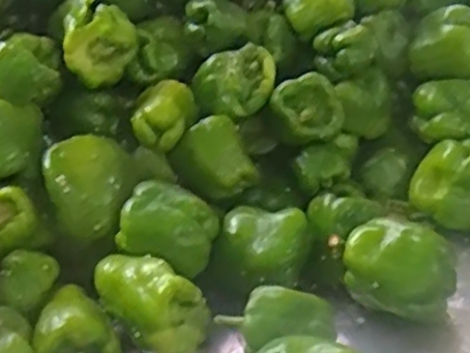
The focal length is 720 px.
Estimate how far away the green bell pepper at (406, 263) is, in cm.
70.3
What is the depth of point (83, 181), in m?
0.71
